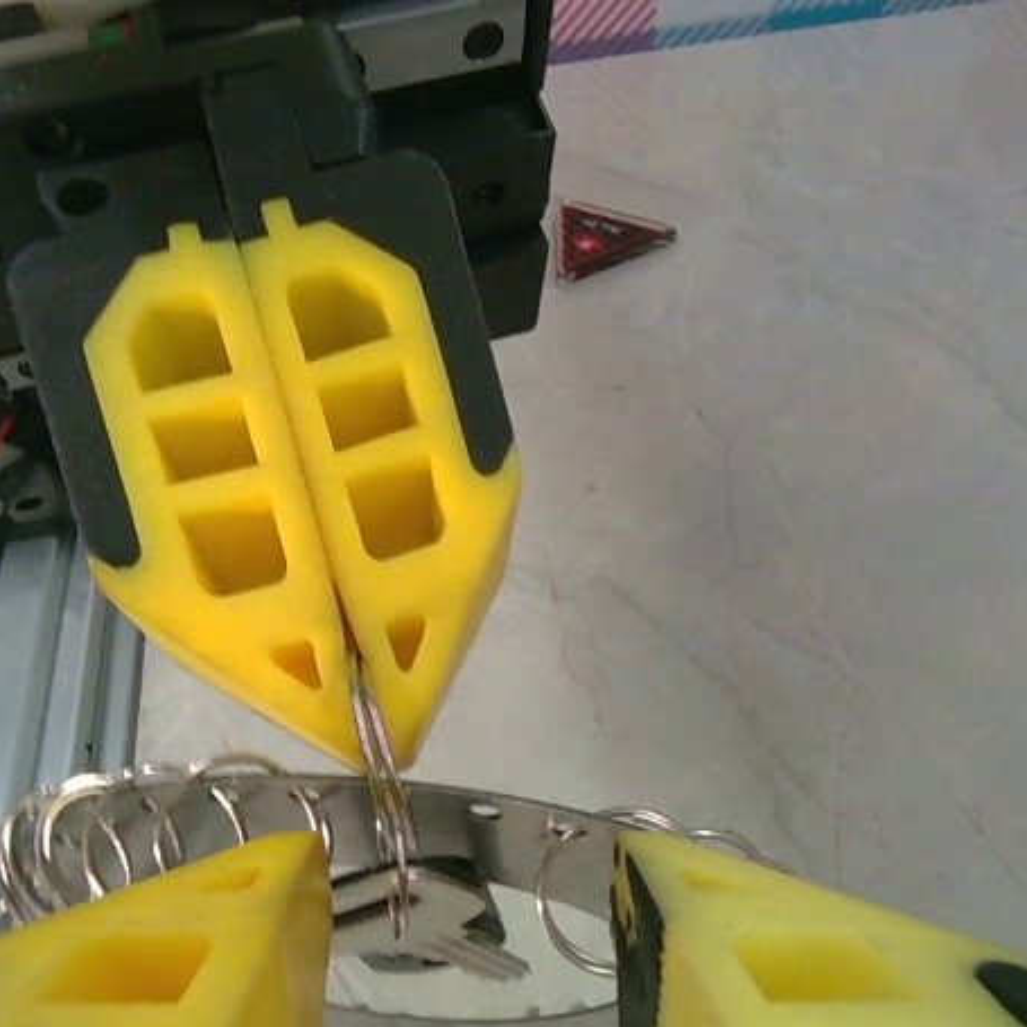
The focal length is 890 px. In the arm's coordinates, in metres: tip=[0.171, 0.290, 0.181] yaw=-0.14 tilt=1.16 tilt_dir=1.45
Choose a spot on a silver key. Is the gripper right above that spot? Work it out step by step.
Silver key: at (434, 917)
Going straight down, the gripper lands at: (476, 932)
Offset right in the image ≈ -0.005 m
Offset up in the image ≈ 0.002 m
Image right, in the arm's axes = (cos(yaw), sin(yaw)) = (cos(-0.14), sin(-0.14)) = (0.990, -0.140)
Image up, in the arm's axes = (-sin(yaw), cos(yaw)) = (0.140, 0.990)
Move = offset right × image right + offset up × image up = -0.005 × (0.990, -0.140) + 0.002 × (0.140, 0.990) = (-0.005, 0.003) m
New position = tip + move = (0.171, 0.290) + (-0.005, 0.003) = (0.166, 0.293) m
Length of the move = √((-0.005)² + 0.003²) = 0.006 m
Lined up (within 0.02 m)? 0.006 < 0.02, so yes
